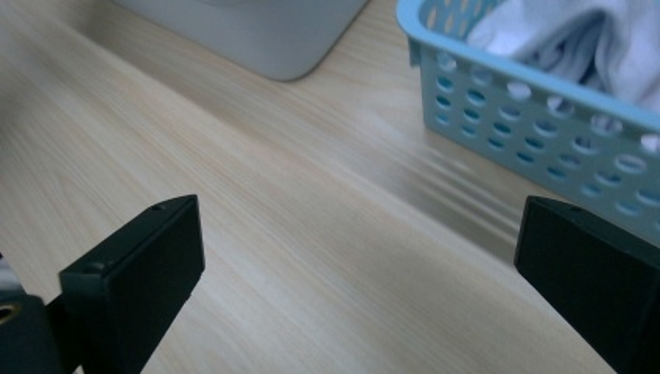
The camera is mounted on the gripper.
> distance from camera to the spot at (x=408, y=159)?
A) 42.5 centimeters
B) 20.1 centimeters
B
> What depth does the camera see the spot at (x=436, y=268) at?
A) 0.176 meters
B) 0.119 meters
A
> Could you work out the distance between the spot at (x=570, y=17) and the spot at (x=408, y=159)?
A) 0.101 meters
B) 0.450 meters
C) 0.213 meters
A
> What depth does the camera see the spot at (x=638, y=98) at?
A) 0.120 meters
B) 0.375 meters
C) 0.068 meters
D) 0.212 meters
A
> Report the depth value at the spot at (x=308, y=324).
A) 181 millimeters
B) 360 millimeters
A
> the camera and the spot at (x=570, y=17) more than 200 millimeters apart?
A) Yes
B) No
B
